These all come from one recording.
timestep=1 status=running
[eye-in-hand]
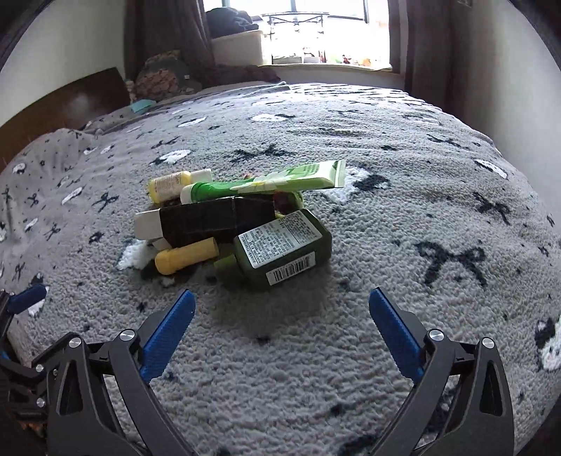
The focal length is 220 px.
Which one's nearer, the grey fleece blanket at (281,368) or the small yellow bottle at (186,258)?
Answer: grey fleece blanket
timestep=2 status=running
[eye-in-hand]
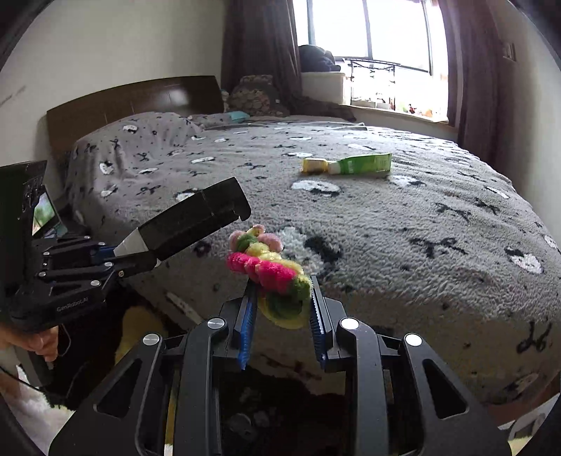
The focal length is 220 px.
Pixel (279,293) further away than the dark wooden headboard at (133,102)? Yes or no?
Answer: No.
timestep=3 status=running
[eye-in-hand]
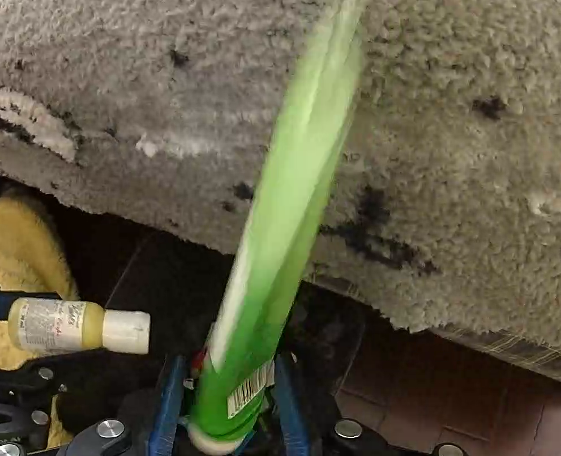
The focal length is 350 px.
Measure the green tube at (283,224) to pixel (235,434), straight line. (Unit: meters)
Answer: 0.073
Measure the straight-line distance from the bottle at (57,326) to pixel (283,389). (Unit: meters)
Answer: 0.124
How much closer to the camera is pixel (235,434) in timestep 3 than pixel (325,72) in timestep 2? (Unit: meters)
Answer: 1.351
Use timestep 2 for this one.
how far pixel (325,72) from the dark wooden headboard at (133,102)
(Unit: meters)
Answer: 1.503
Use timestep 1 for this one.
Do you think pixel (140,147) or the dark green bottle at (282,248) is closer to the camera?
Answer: dark green bottle at (282,248)
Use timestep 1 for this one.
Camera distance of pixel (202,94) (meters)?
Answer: 1.095
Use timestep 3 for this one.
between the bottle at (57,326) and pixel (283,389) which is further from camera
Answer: bottle at (57,326)
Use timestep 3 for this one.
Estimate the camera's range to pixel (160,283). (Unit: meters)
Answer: 0.254
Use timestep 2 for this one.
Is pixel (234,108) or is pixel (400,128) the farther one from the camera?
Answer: pixel (234,108)
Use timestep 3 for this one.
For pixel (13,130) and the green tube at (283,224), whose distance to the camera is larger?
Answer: pixel (13,130)
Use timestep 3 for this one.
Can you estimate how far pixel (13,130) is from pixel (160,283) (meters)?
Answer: 0.161
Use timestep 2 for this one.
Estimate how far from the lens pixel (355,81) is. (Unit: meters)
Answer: 1.585
